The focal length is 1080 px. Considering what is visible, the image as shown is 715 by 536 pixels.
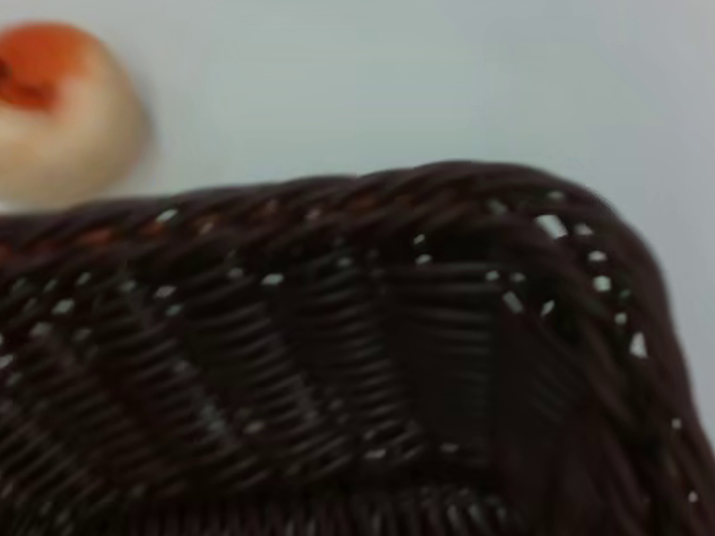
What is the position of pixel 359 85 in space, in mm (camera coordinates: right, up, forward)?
(1, 73, 430)

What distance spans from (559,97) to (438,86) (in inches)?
1.91

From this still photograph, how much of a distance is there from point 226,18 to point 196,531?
0.678 ft

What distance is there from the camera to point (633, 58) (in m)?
0.44

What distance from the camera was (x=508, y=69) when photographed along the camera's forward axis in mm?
435

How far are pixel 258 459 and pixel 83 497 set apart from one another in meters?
0.06

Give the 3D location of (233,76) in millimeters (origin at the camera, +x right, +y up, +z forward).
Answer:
(-49, 76, 431)

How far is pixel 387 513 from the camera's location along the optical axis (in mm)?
362

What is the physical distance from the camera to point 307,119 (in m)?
0.42

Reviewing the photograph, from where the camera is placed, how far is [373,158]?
41.5cm

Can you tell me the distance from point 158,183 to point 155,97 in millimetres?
39

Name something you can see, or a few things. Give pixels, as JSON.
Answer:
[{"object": "egg yolk pastry", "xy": [45, 112]}]

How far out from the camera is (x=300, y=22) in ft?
1.46

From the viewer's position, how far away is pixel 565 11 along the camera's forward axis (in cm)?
45.2

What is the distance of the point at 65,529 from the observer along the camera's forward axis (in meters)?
0.36
